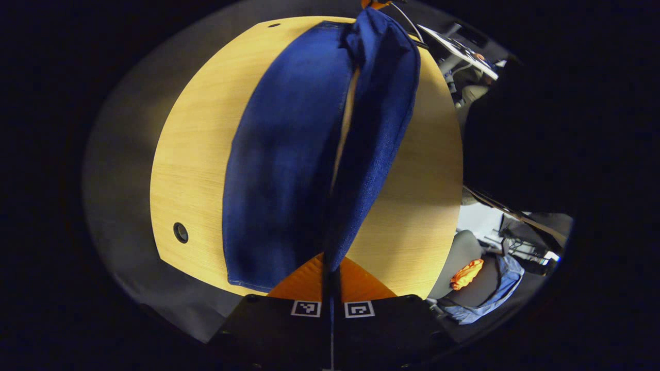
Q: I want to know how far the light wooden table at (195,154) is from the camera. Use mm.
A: 269 mm
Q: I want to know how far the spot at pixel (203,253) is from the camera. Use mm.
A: 264 mm
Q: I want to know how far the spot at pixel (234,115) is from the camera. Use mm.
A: 269 mm
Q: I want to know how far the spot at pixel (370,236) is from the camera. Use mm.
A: 273 mm
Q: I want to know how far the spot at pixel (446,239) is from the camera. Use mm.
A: 278 mm
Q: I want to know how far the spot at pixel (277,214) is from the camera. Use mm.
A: 258 mm
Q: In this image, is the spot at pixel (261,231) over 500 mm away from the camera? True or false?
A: false
